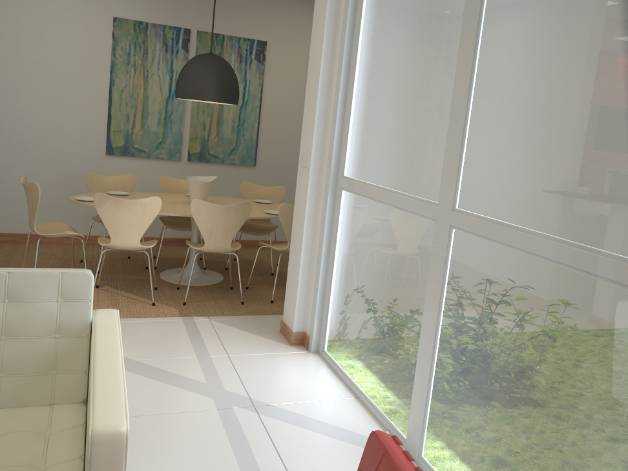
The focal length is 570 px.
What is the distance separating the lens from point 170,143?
660 centimetres

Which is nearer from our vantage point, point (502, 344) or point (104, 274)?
point (502, 344)

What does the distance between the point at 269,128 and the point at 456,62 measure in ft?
14.9

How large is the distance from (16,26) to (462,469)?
5902 millimetres

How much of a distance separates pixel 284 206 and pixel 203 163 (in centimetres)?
219

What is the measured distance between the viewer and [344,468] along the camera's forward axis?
2766mm

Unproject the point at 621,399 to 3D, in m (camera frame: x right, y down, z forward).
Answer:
(0.95, 0.51, 1.79)

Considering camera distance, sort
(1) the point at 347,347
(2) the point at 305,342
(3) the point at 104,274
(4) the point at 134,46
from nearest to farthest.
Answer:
(1) the point at 347,347 → (2) the point at 305,342 → (3) the point at 104,274 → (4) the point at 134,46

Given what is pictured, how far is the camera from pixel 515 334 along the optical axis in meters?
2.23

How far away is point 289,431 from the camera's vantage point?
3.04m

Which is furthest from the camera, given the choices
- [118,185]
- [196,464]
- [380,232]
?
[118,185]

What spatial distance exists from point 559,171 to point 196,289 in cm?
388

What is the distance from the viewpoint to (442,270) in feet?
8.78

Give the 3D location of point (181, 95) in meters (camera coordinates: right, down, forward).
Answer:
(-1.21, -1.27, 5.14)

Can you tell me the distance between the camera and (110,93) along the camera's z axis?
246 inches

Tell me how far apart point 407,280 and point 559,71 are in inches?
52.6

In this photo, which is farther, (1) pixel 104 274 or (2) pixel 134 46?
(2) pixel 134 46

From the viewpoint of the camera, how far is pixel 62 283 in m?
2.22

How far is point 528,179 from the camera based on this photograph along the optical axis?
7.13ft

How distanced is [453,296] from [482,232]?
0.36m

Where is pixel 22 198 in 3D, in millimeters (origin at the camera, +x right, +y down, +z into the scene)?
(-3152, -401, 6211)

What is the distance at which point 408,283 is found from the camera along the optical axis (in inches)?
118

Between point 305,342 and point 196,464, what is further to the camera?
point 305,342
